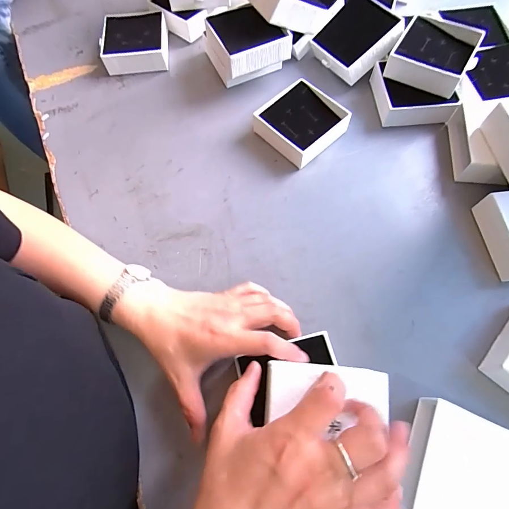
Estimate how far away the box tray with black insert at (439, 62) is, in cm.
40.9
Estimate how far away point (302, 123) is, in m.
0.398
